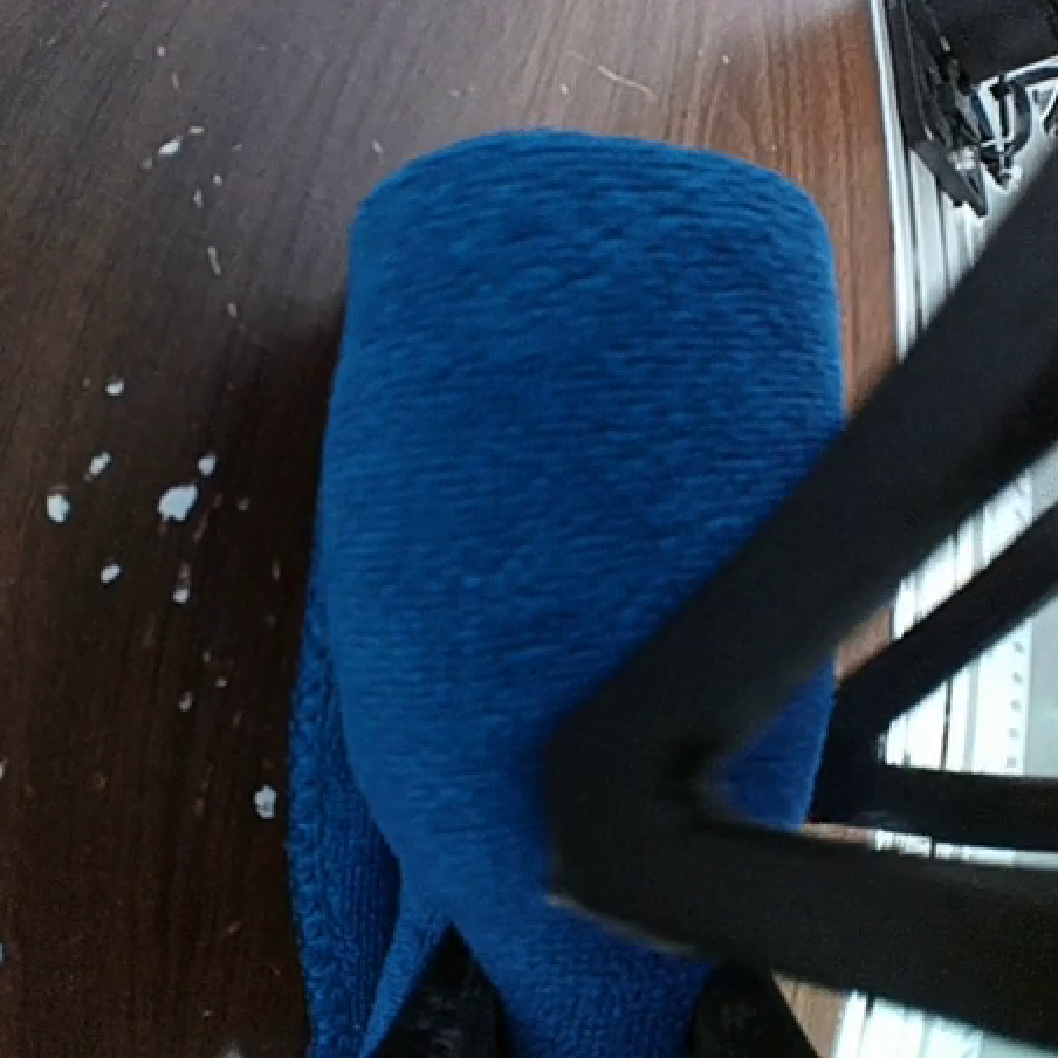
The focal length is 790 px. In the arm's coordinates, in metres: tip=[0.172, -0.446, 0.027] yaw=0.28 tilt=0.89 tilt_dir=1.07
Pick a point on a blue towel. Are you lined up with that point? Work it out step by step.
Blue towel: at (591, 380)
Going straight down, the gripper lands at: (485, 883)
Gap right in the picture: about -0.026 m, after correcting for the viewing angle (in raw pixels, the point is right of the landing spot)
Gap up in the picture: about 0.059 m
Picture right, in the arm's axes = (cos(yaw), sin(yaw)) = (cos(0.28), sin(0.28)) = (0.961, 0.276)
Picture up, in the arm's axes = (-sin(yaw), cos(yaw)) = (-0.276, 0.961)
Move = gap right * picture right + gap up * picture up = -0.026 * (0.961, 0.276) + 0.059 * (-0.276, 0.961) = (-0.041, 0.050) m
Goal = tip + move = (0.172, -0.446) + (-0.041, 0.050) = (0.131, -0.396) m
Distance to move = sqrt((-0.041)^2 + 0.050^2) = 0.065 m
Lined up (within 0.02 m)? 0.065 >= 0.02, so no
